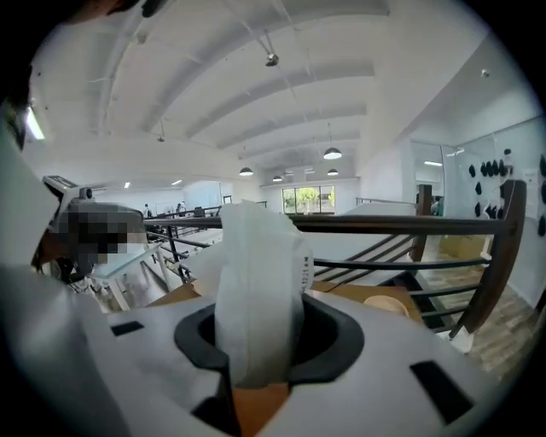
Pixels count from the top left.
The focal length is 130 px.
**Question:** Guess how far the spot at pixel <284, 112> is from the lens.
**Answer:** about 2.98 m

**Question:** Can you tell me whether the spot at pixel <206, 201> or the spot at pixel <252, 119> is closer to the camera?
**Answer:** the spot at pixel <252, 119>

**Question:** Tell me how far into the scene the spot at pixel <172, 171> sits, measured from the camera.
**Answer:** about 3.49 m

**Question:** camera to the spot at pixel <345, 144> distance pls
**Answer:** about 4.39 m

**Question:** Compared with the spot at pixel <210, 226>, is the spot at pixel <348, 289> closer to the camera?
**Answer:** yes

